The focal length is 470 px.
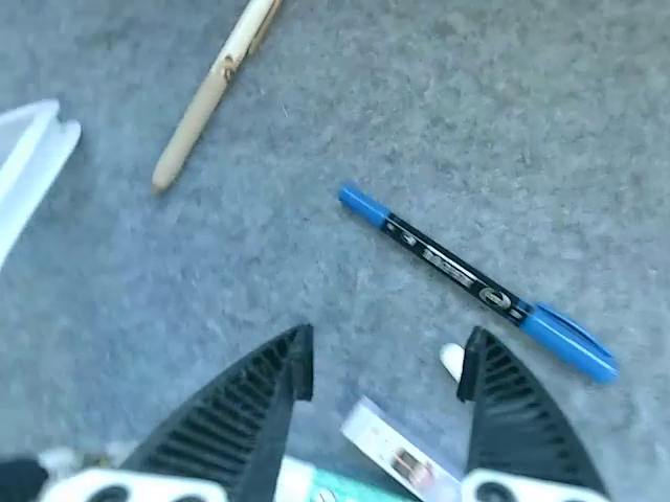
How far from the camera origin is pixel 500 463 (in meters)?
0.082

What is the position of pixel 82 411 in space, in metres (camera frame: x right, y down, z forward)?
(-0.135, 0.082, 0.241)

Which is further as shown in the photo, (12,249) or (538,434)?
(12,249)

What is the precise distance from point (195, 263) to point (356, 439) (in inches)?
4.64

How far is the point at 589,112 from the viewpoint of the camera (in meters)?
0.221

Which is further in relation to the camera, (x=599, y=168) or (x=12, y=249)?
(x=12, y=249)

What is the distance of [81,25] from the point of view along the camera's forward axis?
0.908 ft

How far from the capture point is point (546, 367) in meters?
0.206

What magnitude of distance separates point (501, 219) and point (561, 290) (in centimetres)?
4.1

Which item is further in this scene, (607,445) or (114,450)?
(114,450)

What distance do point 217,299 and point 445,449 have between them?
129mm

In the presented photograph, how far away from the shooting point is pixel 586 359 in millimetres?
196

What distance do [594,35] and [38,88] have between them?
0.302 m

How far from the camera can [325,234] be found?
0.232m

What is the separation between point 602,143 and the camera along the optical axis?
217mm

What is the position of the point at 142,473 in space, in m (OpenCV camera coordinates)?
(-0.033, 0.036, 0.077)

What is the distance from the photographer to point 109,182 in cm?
25.7
